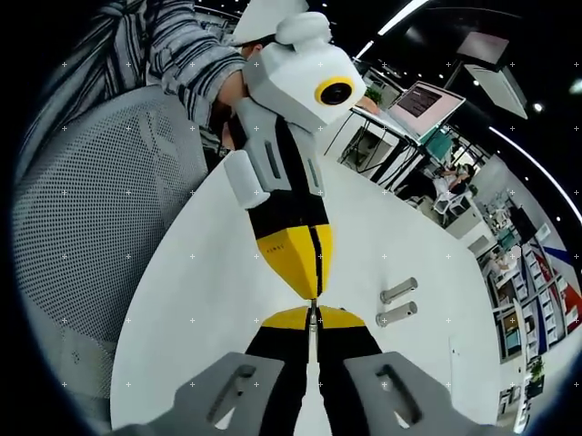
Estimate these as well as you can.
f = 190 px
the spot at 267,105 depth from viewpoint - 10.7 cm
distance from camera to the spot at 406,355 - 22.5 cm
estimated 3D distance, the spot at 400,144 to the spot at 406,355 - 72.6 cm
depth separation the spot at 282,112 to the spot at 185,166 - 12.1 cm
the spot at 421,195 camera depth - 201.7 cm
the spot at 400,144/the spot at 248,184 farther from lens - the spot at 400,144
